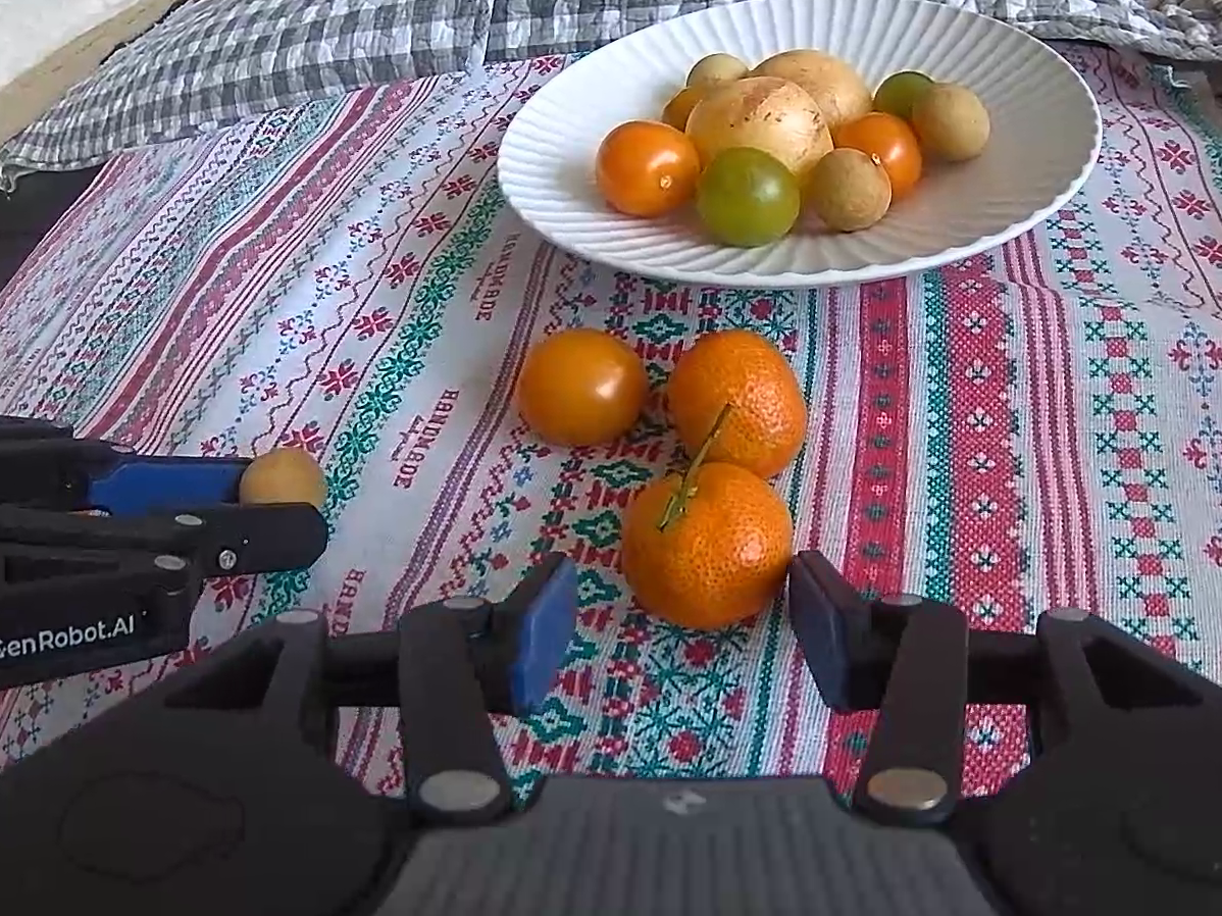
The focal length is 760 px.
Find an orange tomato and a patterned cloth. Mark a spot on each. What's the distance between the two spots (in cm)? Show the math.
Orange tomato: pixel (582, 387), depth ≈ 20.1 cm
Patterned cloth: pixel (1146, 414), depth ≈ 17.9 cm
Offset in the image plane ≈ 15.3 cm
Depth offset = 20.1 − 17.9 = 2.2 cm
Straight-line distance = √(offset in the image plane² + depth offset²) = √(15.3² + 2.2²) = 15.5 cm
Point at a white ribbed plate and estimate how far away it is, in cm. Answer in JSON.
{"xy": [1024, 77], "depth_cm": 24.8}
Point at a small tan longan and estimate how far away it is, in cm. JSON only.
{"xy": [282, 477], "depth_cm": 19.1}
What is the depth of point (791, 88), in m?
0.228
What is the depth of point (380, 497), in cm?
21.3
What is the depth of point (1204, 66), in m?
0.271
